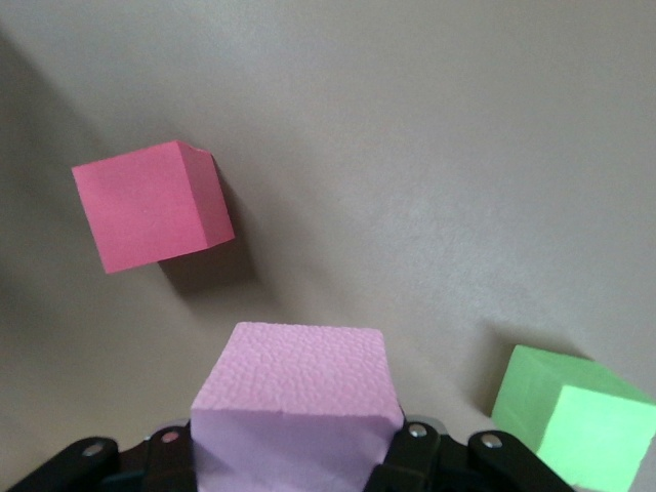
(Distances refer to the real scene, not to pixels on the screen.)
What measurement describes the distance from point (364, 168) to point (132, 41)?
17.0cm

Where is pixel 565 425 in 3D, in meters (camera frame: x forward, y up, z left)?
(0.224, -0.102, -0.134)

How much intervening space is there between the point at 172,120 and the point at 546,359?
0.959ft

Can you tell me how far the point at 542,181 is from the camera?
10.34 inches

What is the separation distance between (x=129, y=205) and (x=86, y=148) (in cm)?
8.9

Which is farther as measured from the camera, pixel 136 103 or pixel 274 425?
pixel 136 103

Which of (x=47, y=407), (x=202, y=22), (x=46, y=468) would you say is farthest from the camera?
(x=47, y=407)

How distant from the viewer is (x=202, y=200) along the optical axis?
222 millimetres

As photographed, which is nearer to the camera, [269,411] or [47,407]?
[269,411]

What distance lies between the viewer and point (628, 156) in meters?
0.260

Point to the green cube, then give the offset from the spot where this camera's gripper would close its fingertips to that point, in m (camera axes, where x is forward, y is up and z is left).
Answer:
(574,416), offset (0.059, -0.036, -0.149)

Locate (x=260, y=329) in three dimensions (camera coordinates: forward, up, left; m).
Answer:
(0.166, -0.034, 0.029)

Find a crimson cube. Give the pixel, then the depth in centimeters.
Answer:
[152, 203], 20.9 centimeters

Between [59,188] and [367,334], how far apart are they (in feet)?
0.773

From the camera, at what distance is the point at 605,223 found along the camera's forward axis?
0.872ft

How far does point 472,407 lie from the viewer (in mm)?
285

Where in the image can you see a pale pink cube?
(295,405)

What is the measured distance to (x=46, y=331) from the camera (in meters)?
0.281

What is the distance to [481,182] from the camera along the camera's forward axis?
26.3 cm

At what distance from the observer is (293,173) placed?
264 mm
